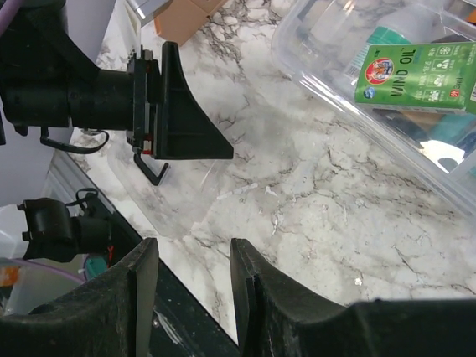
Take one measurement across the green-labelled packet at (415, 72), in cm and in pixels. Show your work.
Real size ≈ 3.5 cm
Endpoints: (415, 44), (415, 111)
Size in pixels = 111 - 44 = 67 px
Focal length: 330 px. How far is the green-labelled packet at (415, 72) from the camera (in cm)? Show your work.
Depth = focal length · real size / size in pixels = 330 · 3.5 / 67 = 17.2 cm
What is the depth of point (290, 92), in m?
0.363
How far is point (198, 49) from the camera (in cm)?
46.2
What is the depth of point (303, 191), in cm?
34.6
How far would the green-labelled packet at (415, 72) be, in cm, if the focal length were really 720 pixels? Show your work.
Depth = focal length · real size / size in pixels = 720 · 3.5 / 67 = 37.6 cm
